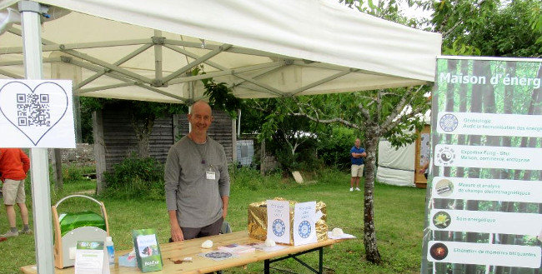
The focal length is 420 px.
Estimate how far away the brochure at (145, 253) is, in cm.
231.4
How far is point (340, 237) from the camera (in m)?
3.264
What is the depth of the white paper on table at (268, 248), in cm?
289.2
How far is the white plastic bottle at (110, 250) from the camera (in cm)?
227.0
